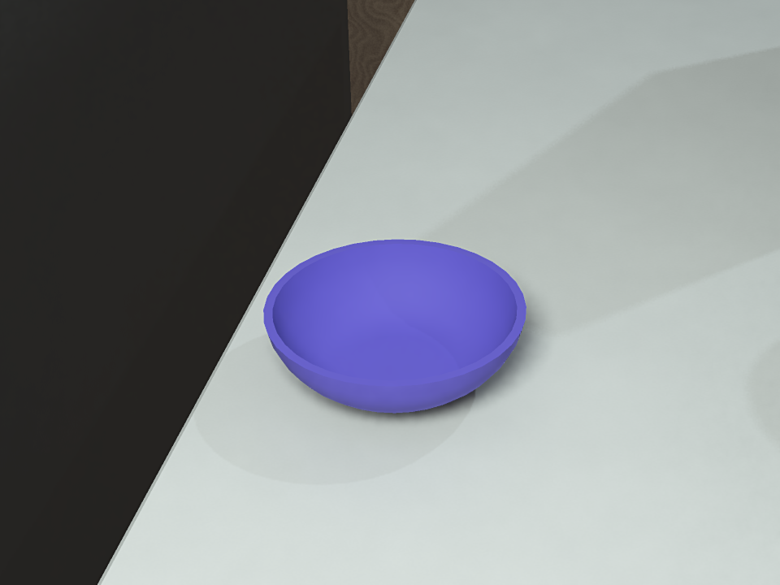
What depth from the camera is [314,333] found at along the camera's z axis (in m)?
0.574

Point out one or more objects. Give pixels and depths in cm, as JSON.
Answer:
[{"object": "bowl", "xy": [395, 323], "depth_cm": 58.5}]

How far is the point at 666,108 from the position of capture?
2.375ft

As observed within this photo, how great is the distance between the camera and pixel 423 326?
0.583m

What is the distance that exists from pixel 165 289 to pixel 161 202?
0.167ft

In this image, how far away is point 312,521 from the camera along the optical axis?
0.507 m

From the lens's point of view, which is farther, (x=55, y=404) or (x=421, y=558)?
(x=55, y=404)

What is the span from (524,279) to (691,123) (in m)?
0.141

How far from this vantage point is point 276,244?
112.9cm

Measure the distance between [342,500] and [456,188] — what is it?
192mm

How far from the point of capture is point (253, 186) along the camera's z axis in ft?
3.490

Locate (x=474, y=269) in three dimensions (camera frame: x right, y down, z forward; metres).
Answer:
(0.029, -0.008, 0.579)

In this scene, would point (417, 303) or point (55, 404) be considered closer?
point (417, 303)

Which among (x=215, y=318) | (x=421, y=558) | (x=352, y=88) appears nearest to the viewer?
(x=421, y=558)

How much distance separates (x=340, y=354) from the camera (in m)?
0.571

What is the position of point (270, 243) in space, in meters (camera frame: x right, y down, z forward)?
(-0.079, -0.032, 1.114)

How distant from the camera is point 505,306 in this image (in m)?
0.565

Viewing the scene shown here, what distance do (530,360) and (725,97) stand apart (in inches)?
8.46
